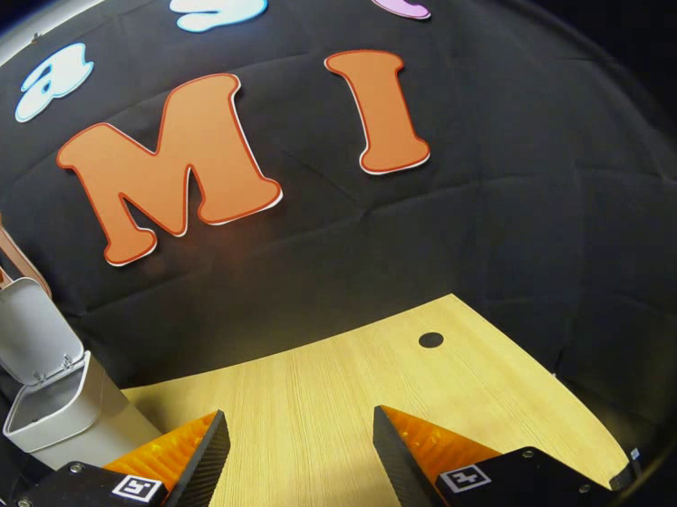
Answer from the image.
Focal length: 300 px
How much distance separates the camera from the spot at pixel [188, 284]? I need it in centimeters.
~51.7 cm
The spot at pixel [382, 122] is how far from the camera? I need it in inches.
~20.0 in
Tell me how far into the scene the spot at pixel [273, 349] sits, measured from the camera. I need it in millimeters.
~636 mm
